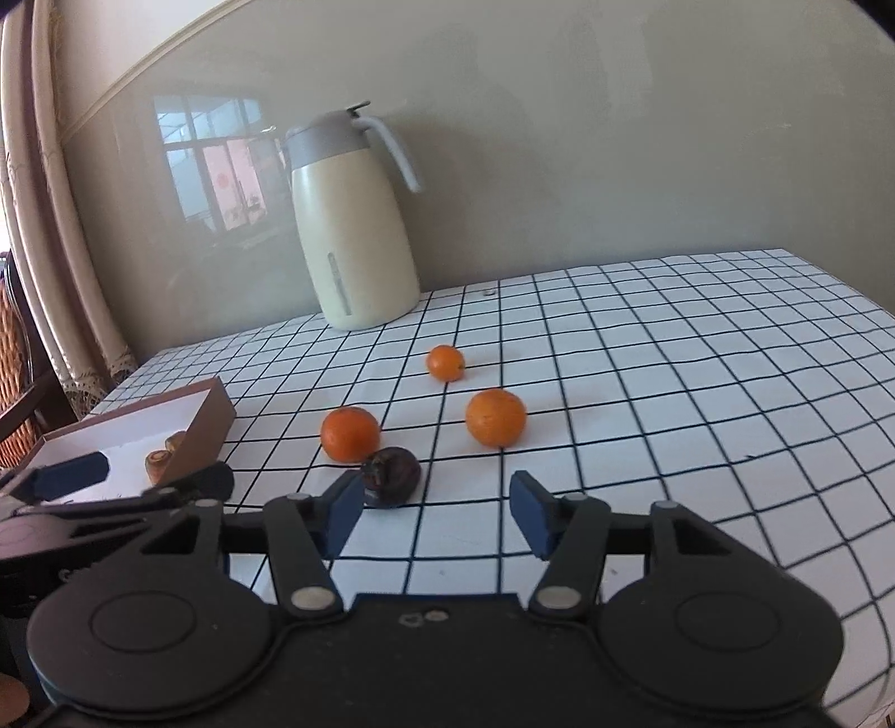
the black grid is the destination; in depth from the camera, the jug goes closer
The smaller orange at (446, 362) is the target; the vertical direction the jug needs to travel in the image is down.
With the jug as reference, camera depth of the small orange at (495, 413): closer.
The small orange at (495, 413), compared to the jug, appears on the right side in the image.
